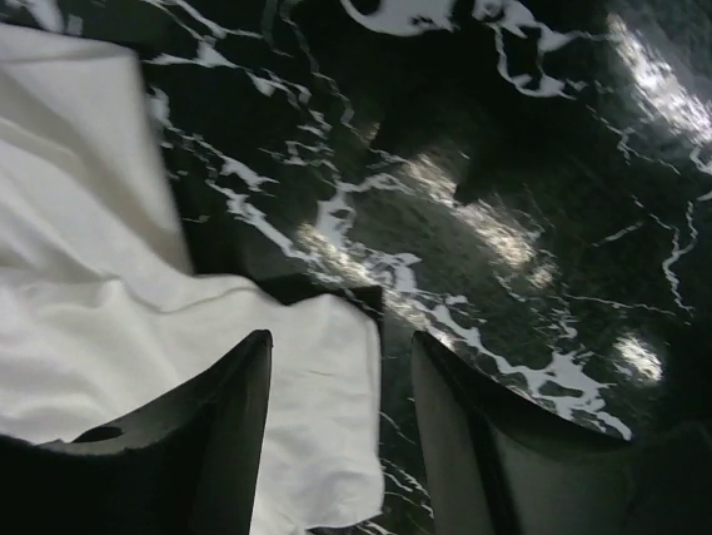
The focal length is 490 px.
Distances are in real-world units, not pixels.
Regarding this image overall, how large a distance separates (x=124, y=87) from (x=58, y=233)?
0.093 m

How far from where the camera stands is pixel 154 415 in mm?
83

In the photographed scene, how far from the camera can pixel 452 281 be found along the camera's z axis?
0.624 ft

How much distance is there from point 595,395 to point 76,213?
234mm

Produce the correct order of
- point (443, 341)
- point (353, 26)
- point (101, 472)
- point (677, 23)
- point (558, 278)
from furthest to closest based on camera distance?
point (443, 341) → point (558, 278) → point (353, 26) → point (677, 23) → point (101, 472)

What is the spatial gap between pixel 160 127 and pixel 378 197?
0.290 ft

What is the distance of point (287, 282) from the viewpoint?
216 mm

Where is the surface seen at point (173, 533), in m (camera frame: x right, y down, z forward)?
(-0.024, 0.036, 0.064)

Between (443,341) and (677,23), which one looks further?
(443,341)

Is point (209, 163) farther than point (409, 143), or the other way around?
point (209, 163)

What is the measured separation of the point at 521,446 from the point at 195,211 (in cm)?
17.6

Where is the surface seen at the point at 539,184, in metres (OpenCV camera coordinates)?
(0.059, -0.026, 0.158)

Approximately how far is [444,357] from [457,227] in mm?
70

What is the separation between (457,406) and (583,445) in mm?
27

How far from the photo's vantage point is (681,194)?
0.483ft

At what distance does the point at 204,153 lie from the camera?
0.188m

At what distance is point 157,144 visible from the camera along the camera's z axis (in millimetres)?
192

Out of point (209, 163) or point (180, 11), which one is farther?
point (209, 163)

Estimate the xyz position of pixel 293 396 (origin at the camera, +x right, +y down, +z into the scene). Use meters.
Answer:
(-0.034, 0.069, 0.262)

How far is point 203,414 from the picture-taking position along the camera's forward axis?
0.084 metres

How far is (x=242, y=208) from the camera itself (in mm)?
199

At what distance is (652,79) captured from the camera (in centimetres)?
13.2

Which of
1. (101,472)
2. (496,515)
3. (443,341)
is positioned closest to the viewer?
(101,472)
